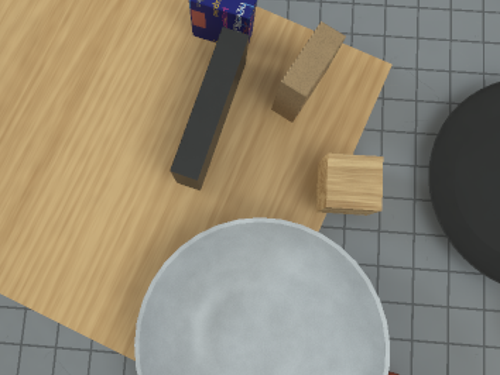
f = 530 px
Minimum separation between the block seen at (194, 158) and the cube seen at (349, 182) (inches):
3.2
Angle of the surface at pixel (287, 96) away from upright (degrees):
0
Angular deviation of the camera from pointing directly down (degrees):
8
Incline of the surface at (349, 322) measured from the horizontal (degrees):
41
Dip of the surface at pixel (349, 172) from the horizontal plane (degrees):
0
